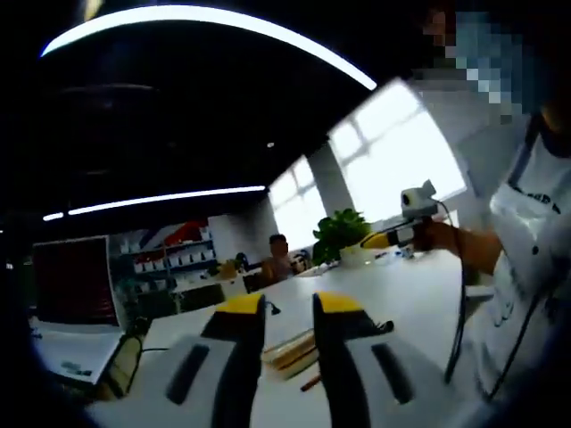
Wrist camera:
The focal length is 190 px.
How far does pixel (436, 303) lie from the point of view of this shot, in cm?
Answer: about 27.8 centimetres
How far away from the viewer does pixel (286, 288) sit, in cm?
Answer: about 103.7 centimetres
What is the range offset of pixel (235, 223) behind pixel (293, 217), in cm?
Answer: about 99.0 centimetres
